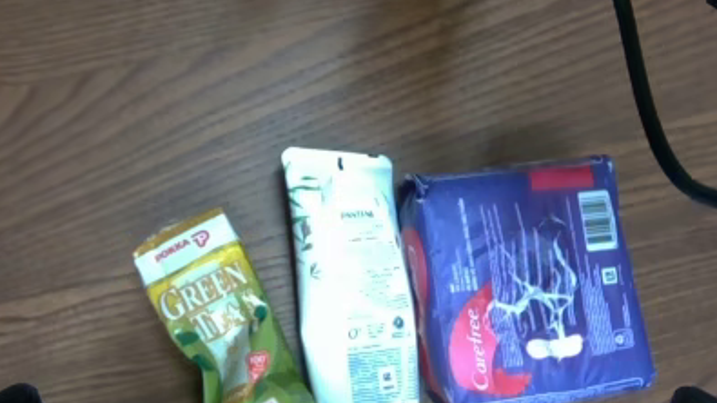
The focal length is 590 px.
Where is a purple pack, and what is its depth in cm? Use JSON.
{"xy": [534, 344], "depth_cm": 30.3}
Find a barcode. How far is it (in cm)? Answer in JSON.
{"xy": [599, 224], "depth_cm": 31.9}
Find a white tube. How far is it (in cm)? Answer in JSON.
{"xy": [356, 329], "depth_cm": 31.6}
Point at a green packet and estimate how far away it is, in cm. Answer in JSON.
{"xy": [204, 289], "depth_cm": 29.9}
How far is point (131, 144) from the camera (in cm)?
34.9
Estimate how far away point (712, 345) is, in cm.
37.8
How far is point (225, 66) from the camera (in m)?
0.363
